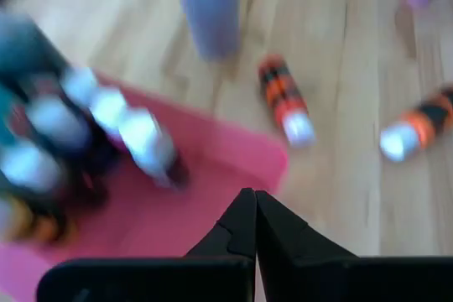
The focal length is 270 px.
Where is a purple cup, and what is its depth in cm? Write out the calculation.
Location: (212, 13)
Edge pixels: (190, 30), (238, 30)
Span in pixels = 238 - 190 = 48 px
True span ≈ 5.8 cm
Depth = focal length · true span / span in pixels = 270 · 5.8 / 48 = 32.6 cm
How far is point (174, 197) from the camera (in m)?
0.274
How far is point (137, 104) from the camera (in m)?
0.269
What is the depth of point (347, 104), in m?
0.301
